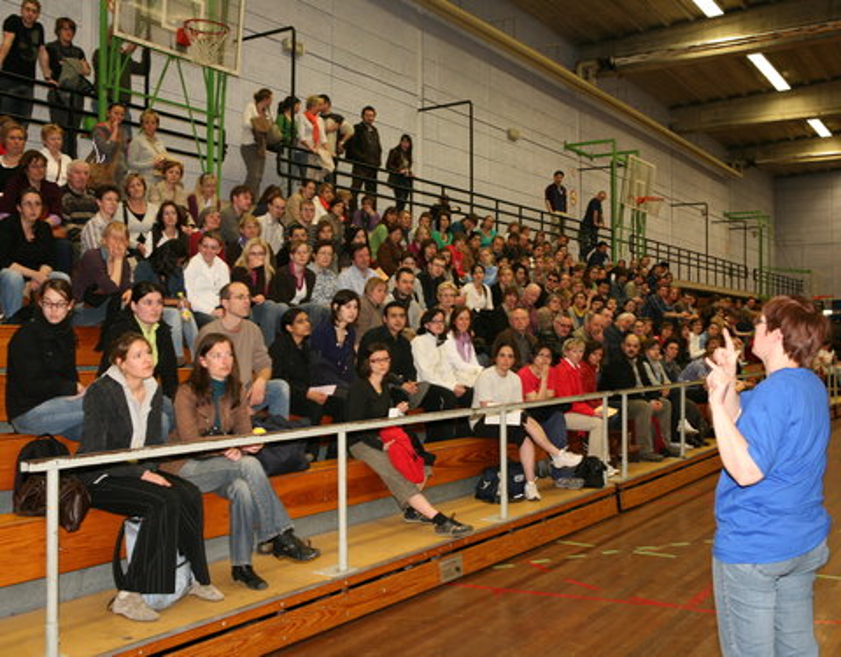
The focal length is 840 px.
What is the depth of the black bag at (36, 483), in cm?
311.7
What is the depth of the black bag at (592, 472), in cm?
612.1
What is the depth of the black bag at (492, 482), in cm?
561.7
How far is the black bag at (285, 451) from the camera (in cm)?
428.5
